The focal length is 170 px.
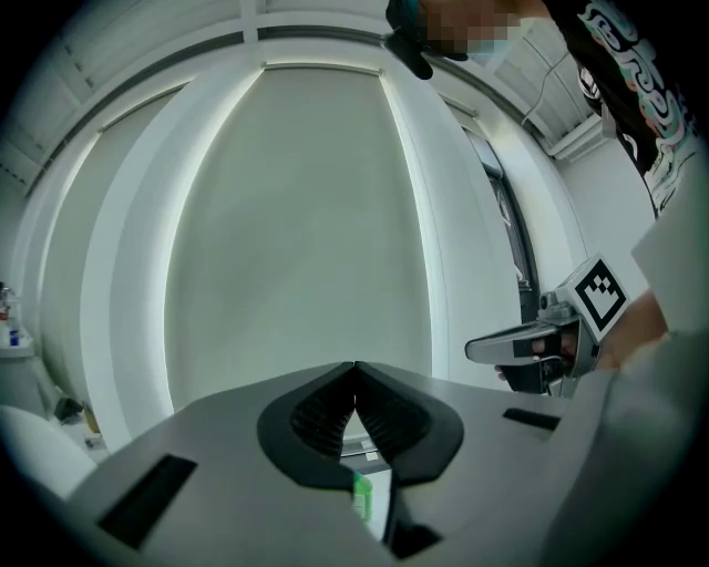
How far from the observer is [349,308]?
0.467 m

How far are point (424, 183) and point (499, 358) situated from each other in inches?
23.35

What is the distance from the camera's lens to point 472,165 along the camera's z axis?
0.399 meters

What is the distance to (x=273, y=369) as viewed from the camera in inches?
15.79

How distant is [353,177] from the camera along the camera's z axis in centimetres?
55.4

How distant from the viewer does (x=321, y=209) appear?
0.508 m

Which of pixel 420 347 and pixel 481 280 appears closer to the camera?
pixel 481 280

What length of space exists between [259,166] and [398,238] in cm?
57.4

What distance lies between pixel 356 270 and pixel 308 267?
0.139 m

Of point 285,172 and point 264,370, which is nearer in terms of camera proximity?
point 264,370

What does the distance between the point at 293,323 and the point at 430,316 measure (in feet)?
1.369

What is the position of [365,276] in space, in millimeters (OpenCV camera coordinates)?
(30, -15, 491)

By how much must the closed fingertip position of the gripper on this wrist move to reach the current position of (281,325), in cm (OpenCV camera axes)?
(-20.7, 6.6, 31.8)

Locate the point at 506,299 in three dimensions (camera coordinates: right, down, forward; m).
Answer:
(0.362, 0.044, 0.317)

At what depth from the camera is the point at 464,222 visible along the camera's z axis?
392 millimetres

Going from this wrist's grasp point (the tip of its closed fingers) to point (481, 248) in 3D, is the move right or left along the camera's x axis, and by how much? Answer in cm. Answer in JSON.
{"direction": "right", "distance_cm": 31.0}

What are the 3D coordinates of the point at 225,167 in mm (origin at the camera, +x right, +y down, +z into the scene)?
(-503, -442, 476)

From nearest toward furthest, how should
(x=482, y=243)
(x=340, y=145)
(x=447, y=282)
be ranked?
(x=482, y=243) → (x=447, y=282) → (x=340, y=145)

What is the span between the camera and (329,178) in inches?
21.09

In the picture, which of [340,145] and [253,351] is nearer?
[253,351]

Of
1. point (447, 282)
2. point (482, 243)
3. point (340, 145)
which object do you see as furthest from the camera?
point (340, 145)

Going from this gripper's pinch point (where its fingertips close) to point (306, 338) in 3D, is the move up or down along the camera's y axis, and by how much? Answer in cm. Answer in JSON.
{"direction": "down", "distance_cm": 10.3}

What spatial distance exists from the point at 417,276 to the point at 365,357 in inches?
11.69

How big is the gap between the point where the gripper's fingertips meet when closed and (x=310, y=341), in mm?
365

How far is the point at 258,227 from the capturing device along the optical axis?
463 millimetres

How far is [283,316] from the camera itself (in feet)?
1.418

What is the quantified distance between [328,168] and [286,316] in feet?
1.740
